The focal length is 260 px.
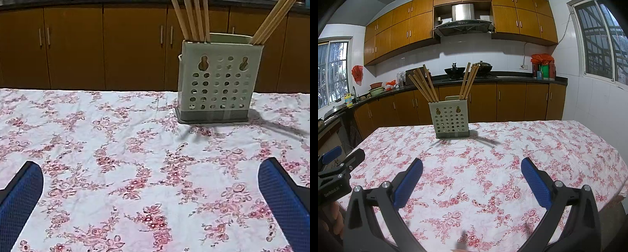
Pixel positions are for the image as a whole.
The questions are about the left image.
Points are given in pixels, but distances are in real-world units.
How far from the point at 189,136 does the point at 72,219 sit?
22.8cm

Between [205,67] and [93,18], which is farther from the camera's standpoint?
[93,18]

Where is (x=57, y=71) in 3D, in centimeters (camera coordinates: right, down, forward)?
(-63.7, -34.5, 159.0)

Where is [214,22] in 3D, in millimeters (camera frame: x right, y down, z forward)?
(369, -617, 1453)

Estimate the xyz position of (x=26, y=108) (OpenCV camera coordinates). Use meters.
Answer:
(-0.251, -0.028, 0.468)

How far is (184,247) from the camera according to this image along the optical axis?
24.3 centimetres

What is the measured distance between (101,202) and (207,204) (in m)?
0.12

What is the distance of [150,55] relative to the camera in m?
1.56

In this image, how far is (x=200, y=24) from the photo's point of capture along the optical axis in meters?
0.35

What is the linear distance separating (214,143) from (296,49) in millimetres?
1543

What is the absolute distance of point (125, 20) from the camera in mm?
1436

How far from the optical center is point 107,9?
1.40m

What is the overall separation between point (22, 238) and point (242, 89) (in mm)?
394

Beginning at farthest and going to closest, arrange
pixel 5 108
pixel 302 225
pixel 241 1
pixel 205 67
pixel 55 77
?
pixel 55 77 → pixel 241 1 → pixel 5 108 → pixel 205 67 → pixel 302 225

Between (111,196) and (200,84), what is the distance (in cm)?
22.7

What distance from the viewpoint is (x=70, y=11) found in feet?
4.56

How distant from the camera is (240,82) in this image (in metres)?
0.42

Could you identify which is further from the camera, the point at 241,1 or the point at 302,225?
the point at 241,1

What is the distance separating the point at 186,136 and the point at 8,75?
163.2 centimetres

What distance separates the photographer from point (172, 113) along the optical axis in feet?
1.56

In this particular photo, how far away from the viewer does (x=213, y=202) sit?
0.29m

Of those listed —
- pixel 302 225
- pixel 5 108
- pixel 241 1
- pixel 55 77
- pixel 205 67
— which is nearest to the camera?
pixel 302 225
